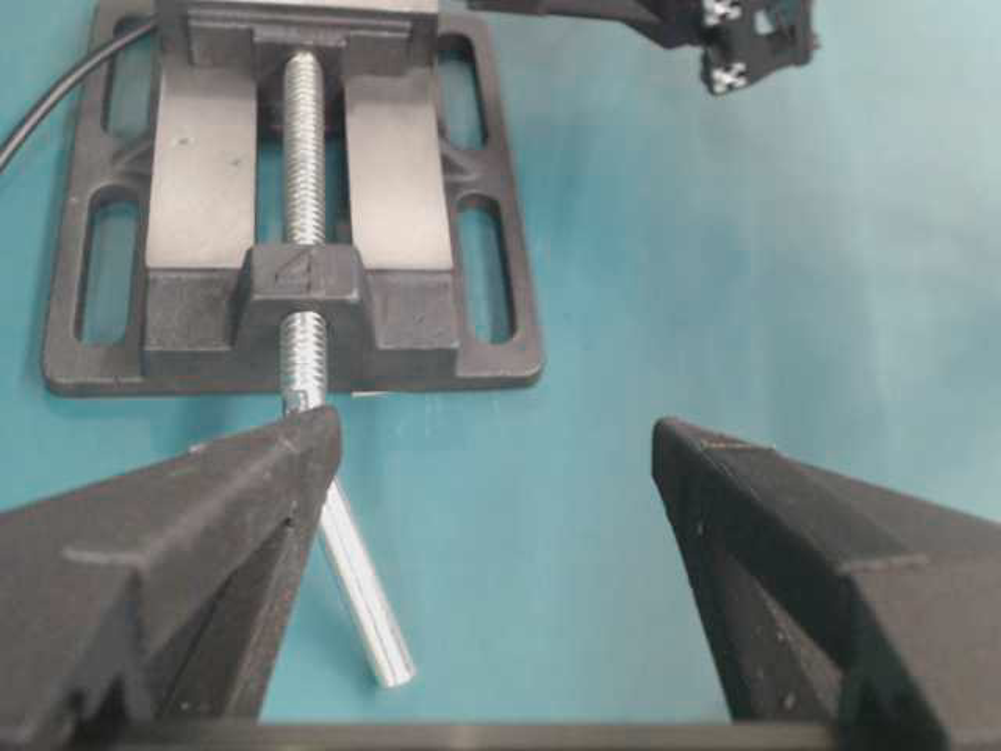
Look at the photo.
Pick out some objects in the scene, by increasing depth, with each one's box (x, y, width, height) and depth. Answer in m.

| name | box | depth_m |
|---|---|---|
| silver metal rod | [280, 52, 136, 636] | 0.290 |
| gray metal vise | [44, 0, 499, 396] | 0.312 |

